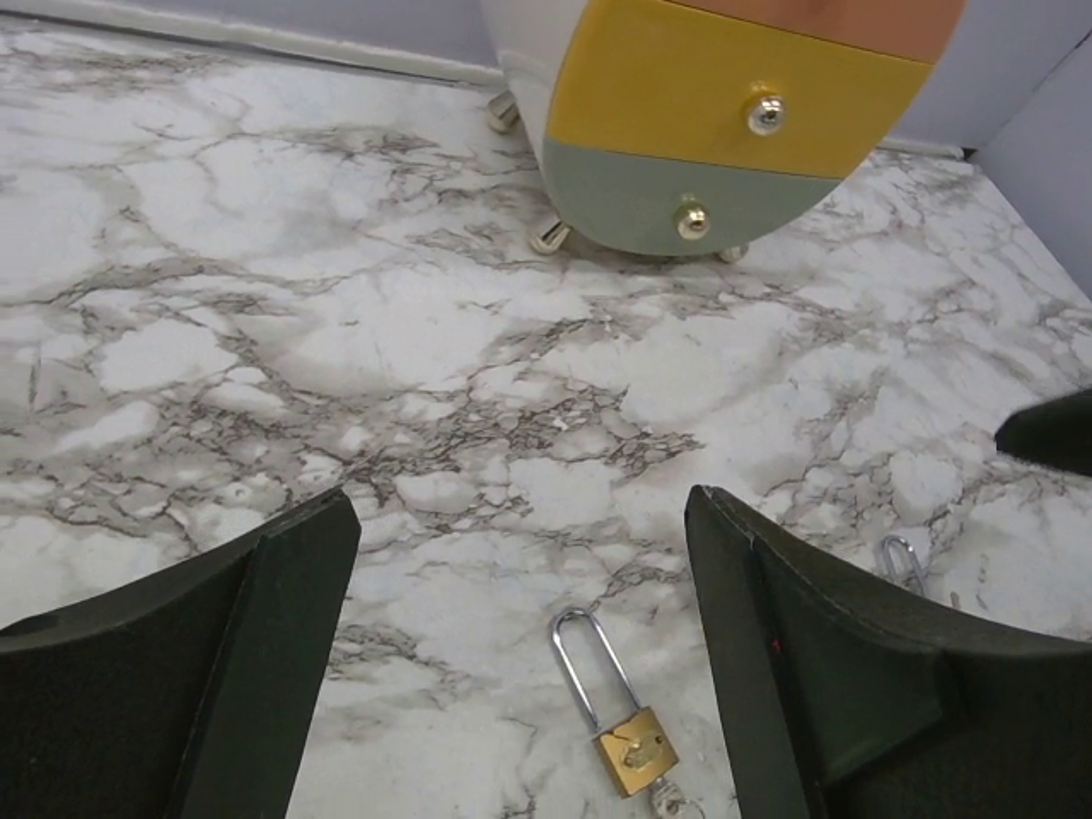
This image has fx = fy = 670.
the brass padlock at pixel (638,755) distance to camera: 28 centimetres
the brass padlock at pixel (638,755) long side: 8 centimetres
